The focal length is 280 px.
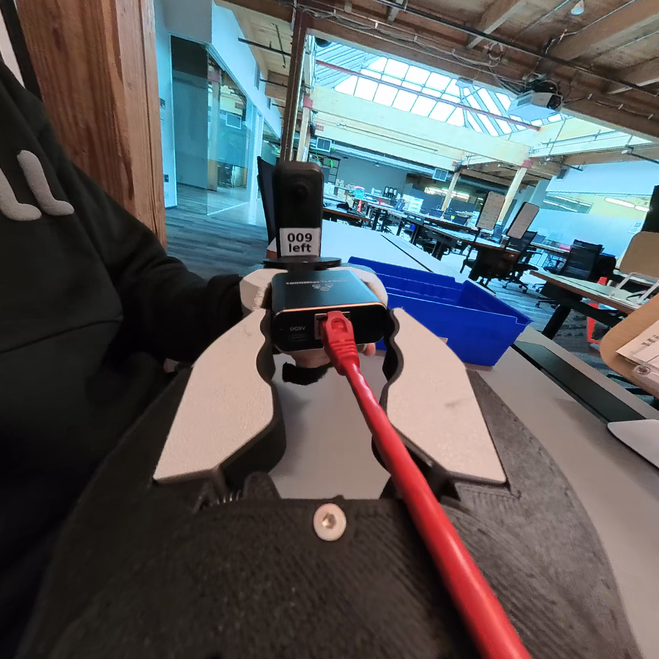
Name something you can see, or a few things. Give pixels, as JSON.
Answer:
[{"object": "red ethernet cord", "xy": [388, 434]}]

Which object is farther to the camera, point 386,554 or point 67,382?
point 67,382

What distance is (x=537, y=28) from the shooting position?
12.304 ft

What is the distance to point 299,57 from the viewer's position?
13.354ft

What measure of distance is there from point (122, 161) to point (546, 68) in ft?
20.124

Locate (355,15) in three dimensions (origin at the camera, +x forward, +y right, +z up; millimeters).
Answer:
(3891, 365, 4417)

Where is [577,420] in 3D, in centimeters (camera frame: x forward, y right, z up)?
(40.6, 36.5, -13.4)

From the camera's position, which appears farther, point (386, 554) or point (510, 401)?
point (510, 401)

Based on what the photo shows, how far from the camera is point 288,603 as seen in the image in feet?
0.134

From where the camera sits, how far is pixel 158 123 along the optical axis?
0.722 m

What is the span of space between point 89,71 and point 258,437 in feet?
2.860

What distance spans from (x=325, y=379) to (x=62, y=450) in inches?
9.84

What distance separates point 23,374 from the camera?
178 mm

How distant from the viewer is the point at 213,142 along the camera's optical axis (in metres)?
4.905

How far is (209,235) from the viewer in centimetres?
393.9

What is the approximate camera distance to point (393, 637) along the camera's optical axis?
0.038 meters

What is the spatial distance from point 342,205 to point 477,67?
132.12 inches

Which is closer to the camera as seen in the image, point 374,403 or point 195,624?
point 195,624
